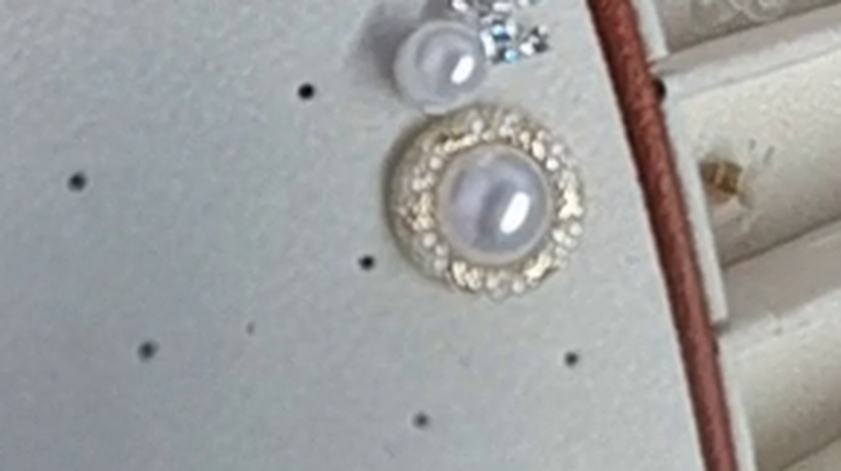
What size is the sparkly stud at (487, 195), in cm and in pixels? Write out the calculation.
Real size ≈ 1.5 cm
Edges: (487, 109), (487, 295)
Size in pixels = 295 − 109 = 186 px
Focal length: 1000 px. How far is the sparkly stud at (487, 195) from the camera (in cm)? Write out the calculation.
Depth = focal length × real size / size in pixels = 1000 × 1.5 / 186 = 8.1 cm
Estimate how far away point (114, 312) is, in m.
0.08
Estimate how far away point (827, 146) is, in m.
0.10
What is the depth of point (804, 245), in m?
0.10
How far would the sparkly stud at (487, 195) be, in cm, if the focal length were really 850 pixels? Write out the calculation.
Depth = focal length × real size / size in pixels = 850 × 1.5 / 186 = 6.9 cm
